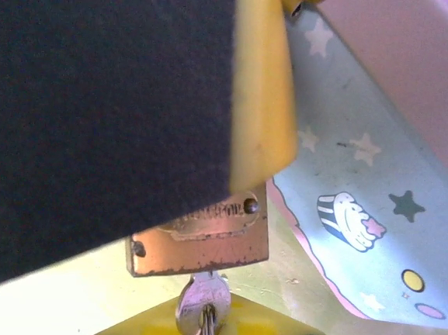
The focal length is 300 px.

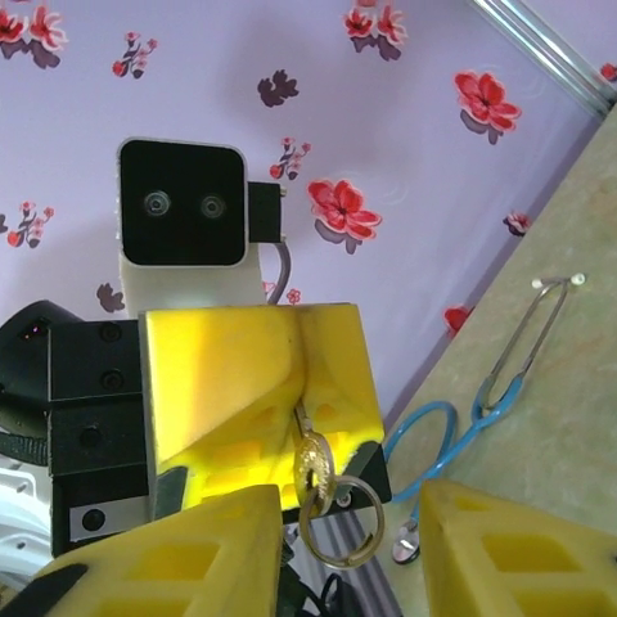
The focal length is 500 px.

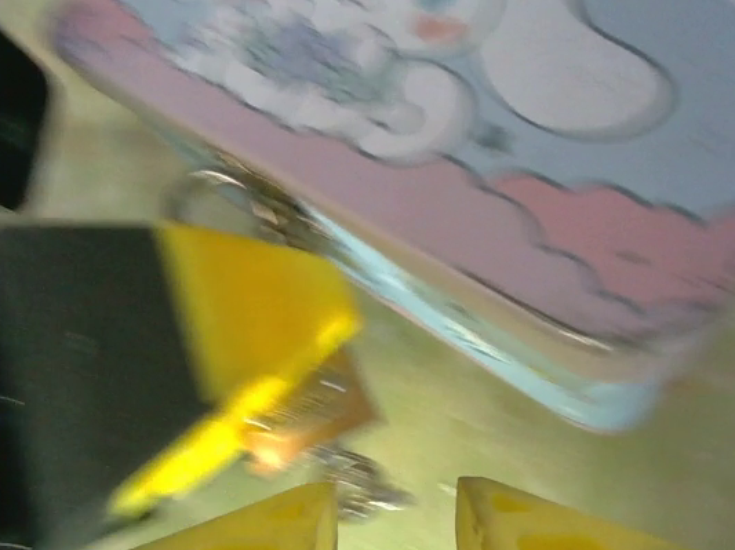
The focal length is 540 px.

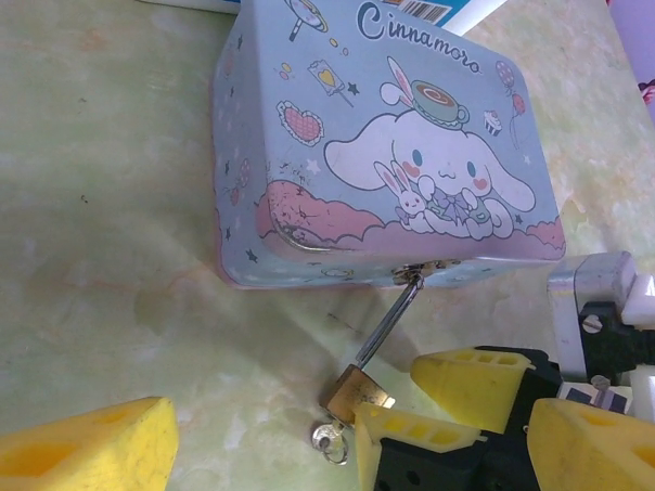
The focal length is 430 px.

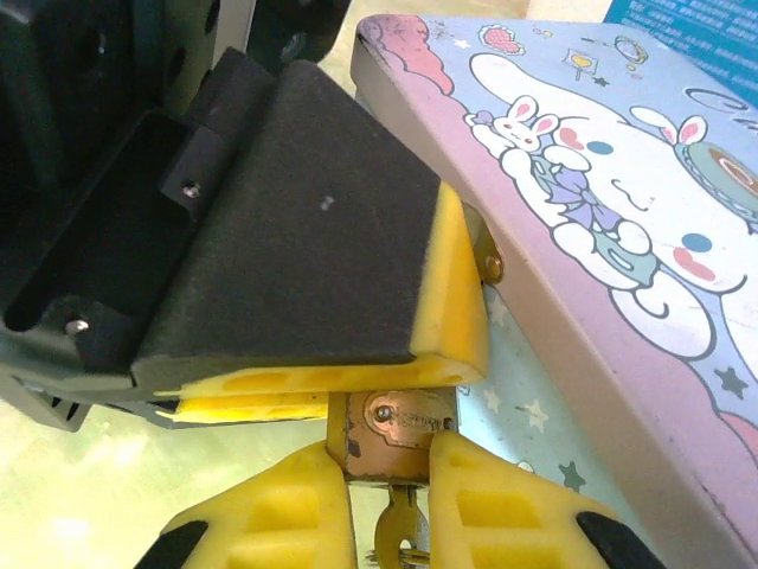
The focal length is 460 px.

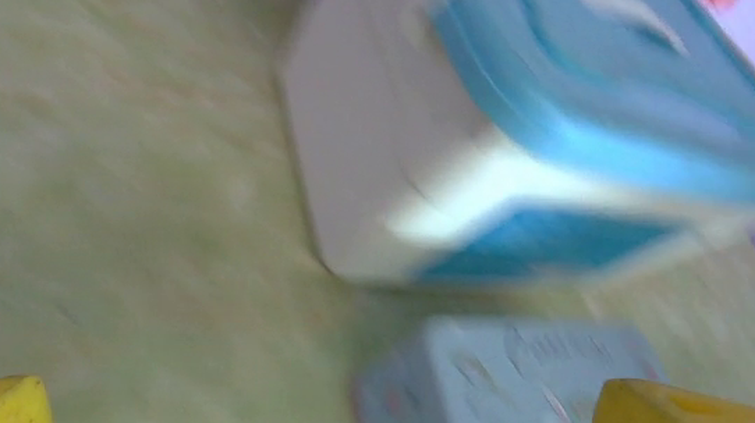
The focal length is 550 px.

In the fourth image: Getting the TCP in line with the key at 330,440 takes 1 centimetre to the left and 11 centimetres down.
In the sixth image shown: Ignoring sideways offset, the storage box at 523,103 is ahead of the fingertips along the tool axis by 12 centimetres.
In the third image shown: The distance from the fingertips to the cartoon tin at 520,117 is 7 centimetres.
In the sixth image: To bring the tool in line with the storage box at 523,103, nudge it right.
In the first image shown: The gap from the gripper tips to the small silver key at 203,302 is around 3 centimetres.
